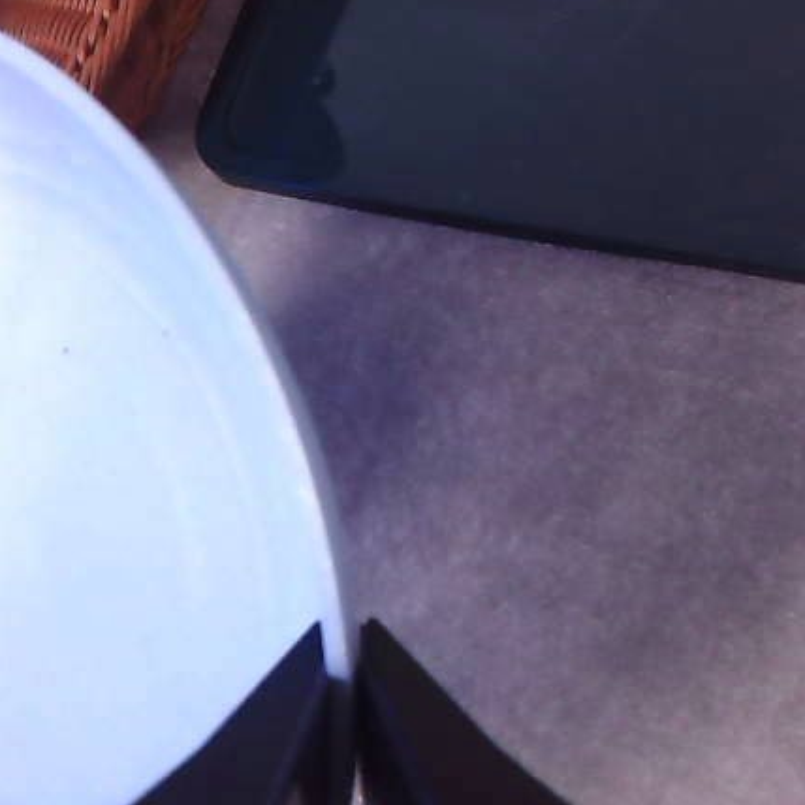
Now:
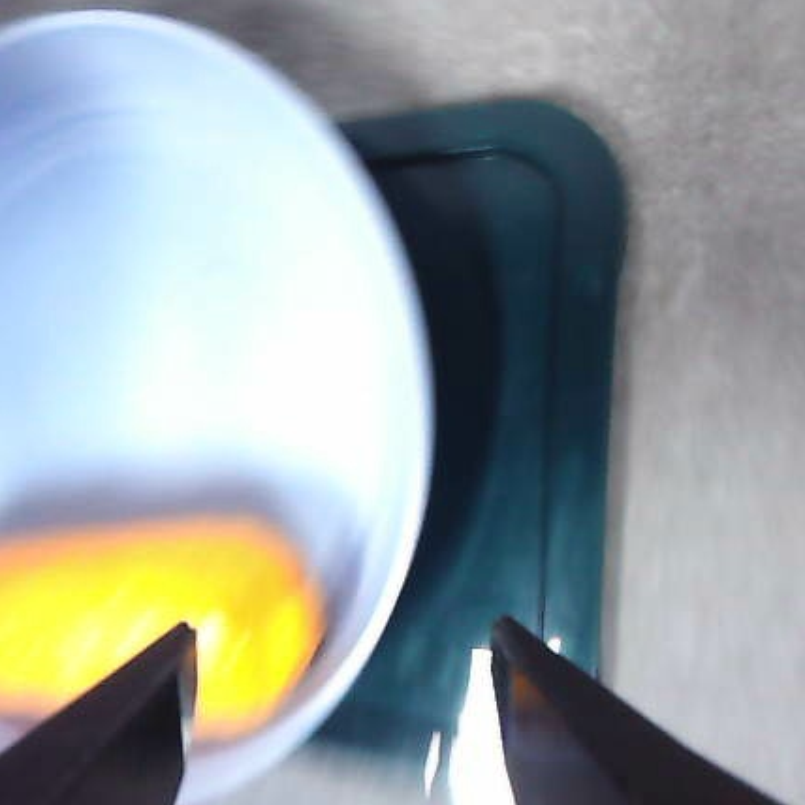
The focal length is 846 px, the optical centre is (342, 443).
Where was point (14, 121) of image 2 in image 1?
out of view
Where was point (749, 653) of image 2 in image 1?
out of view
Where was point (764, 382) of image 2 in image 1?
out of view
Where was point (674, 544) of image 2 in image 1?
out of view
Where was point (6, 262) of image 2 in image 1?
out of view
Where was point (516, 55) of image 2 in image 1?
out of view
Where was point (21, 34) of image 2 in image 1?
out of view
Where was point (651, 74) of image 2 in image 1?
out of view
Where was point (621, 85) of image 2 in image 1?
out of view
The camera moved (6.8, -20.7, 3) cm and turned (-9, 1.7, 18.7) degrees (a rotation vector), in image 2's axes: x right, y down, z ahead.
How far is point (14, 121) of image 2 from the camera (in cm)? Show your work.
Same point in image 1: out of view, so can't triangulate
Depth by eye: about 23.5 cm
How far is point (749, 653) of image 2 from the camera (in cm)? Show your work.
Same point in image 1: out of view, so can't triangulate
Depth by eye: about 18.1 cm
